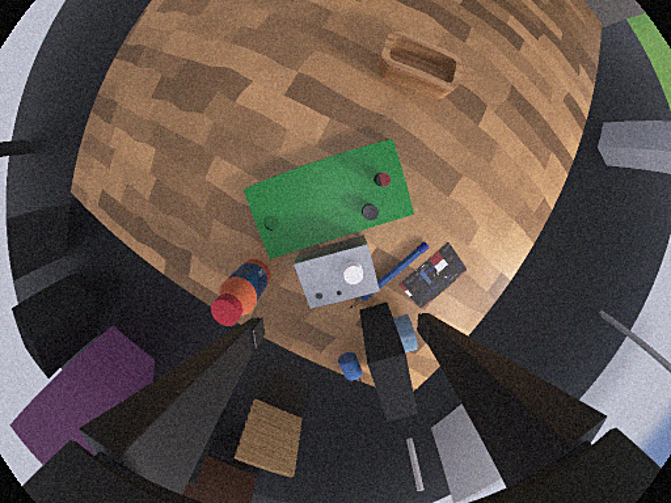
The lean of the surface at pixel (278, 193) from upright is 90 deg.
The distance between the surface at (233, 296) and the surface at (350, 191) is 6 inches.
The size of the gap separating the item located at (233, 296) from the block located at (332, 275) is 2 inches.
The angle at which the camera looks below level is 73 deg.
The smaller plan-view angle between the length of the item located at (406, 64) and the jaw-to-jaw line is 18 deg.
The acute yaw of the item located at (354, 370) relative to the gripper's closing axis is 72 deg.
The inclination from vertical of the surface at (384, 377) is 90 deg.
